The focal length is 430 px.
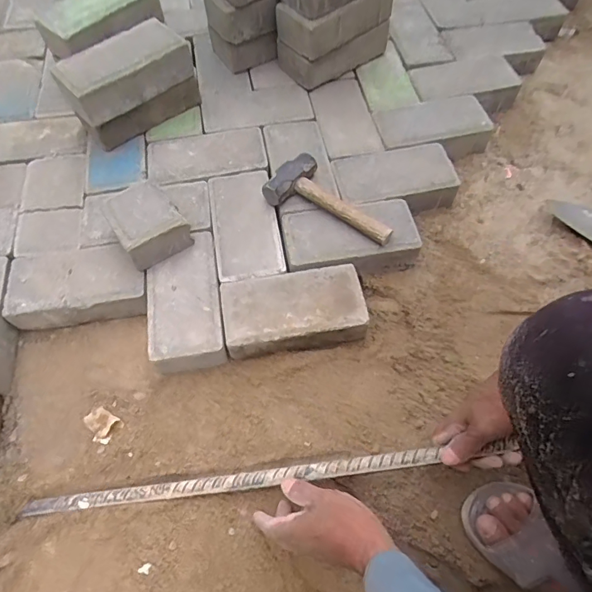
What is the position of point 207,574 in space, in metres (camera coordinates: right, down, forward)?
(-0.106, 0.331, 0.513)

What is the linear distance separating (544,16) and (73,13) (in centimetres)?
107.8

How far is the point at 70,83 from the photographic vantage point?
67.8cm

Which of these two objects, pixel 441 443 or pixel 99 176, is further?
pixel 99 176

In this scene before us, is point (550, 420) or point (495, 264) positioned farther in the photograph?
point (495, 264)

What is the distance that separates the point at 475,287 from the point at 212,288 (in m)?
0.417

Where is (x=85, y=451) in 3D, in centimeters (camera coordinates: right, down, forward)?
(-28.4, 21.0, 58.3)

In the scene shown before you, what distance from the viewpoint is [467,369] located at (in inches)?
24.72

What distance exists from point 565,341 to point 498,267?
496 mm

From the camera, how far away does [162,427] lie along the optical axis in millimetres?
592

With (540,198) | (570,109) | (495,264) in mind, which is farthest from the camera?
(570,109)

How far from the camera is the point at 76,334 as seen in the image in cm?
66.5

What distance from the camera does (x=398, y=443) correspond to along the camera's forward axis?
0.583 metres

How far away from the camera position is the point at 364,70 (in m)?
0.868

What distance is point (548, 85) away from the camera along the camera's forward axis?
99.4 centimetres

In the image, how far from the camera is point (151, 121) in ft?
2.572

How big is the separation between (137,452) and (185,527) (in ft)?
0.376

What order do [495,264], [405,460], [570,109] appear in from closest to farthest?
[405,460] < [495,264] < [570,109]

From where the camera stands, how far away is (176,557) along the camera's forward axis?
1.716ft

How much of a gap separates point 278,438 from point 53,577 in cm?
31.3

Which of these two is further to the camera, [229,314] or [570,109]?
[570,109]

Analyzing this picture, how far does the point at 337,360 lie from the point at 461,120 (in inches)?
20.22

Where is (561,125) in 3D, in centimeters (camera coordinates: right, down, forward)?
(56.8, -36.5, 92.4)
